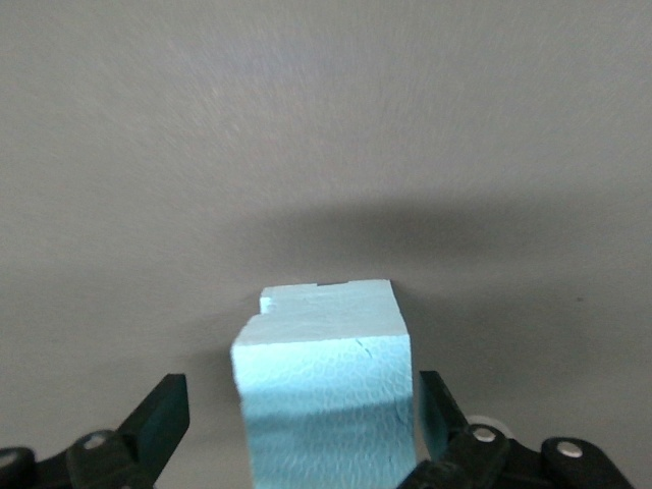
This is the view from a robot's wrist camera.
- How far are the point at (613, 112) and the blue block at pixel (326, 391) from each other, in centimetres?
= 16.3
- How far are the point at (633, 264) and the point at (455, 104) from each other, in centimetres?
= 10.9
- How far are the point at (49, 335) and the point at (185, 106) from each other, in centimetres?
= 12.9
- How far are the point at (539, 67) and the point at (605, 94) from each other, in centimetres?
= 3.0
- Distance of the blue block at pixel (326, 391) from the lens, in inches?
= 4.9
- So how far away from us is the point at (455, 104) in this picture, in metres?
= 0.165
